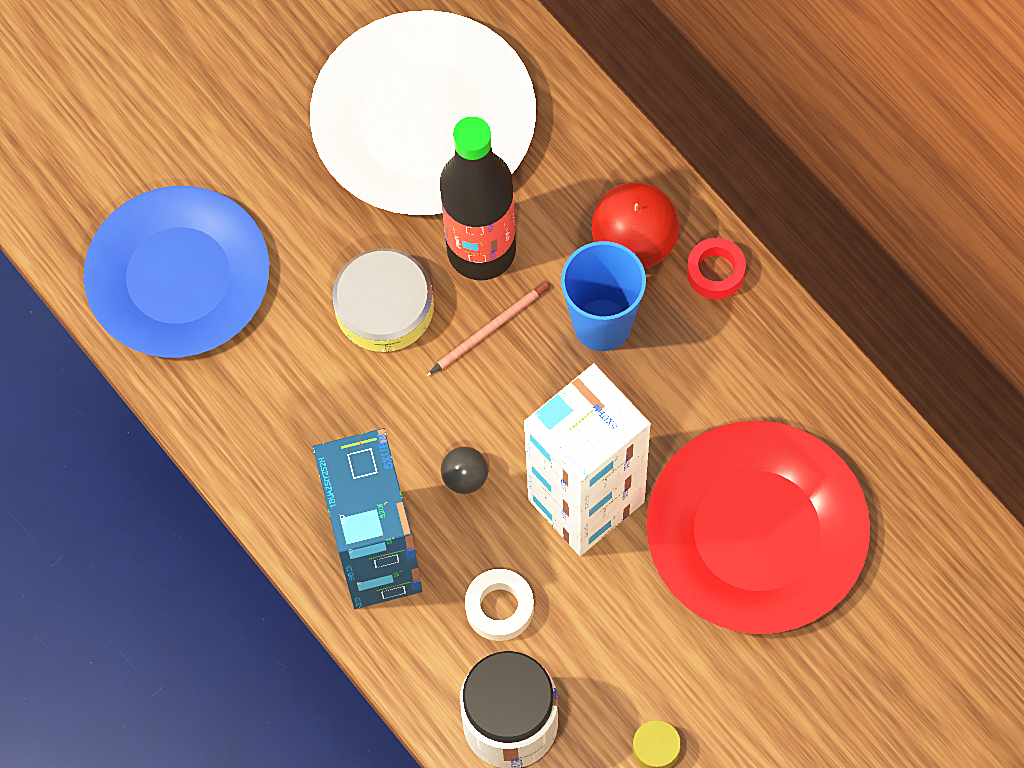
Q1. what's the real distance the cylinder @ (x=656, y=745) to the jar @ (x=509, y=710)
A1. 0.14 m

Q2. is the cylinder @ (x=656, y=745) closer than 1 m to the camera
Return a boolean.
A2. false

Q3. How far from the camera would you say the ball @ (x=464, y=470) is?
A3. 2.29 m

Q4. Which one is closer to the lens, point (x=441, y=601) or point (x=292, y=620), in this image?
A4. point (x=441, y=601)

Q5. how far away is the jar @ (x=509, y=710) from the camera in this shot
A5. 2.16 m

